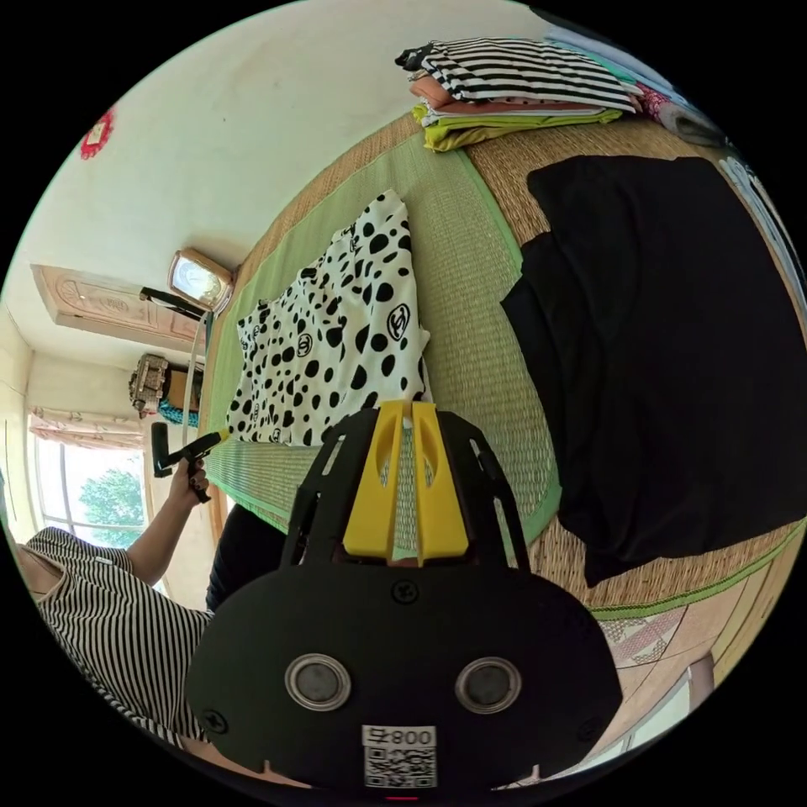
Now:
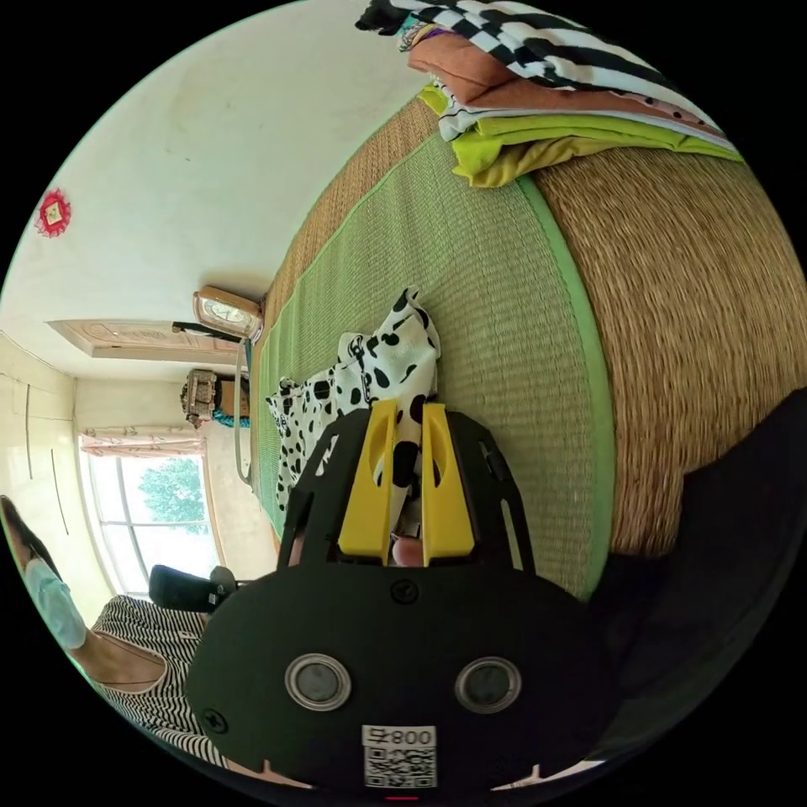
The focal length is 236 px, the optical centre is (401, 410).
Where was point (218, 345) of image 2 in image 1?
[176, 326]
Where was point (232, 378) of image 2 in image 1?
[184, 368]
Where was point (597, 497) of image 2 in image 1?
[504, 232]
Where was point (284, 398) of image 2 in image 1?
[261, 311]
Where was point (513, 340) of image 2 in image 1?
[448, 199]
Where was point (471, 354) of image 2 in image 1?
[426, 210]
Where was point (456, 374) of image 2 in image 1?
[418, 220]
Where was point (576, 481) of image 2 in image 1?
[490, 231]
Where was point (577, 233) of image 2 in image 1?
[481, 163]
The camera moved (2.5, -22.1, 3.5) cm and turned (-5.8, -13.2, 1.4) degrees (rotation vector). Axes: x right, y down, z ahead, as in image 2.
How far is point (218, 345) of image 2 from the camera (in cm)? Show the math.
In image 1: (176, 326)
Lens distortion: too large to triangulate
Depth by eye ≈ 147.8 cm
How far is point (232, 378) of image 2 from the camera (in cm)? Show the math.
In image 1: (184, 368)
Lens distortion: too large to triangulate
Depth by eye ≈ 209.1 cm
